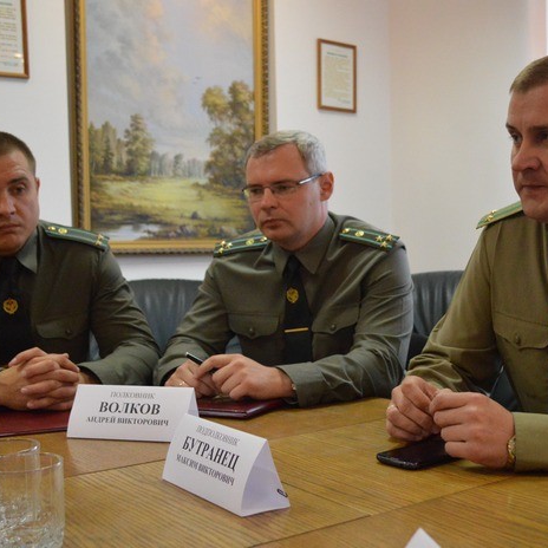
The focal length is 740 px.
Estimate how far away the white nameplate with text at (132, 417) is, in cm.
156.1
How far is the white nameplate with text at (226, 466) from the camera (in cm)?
113.4
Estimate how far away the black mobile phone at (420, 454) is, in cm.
132.4
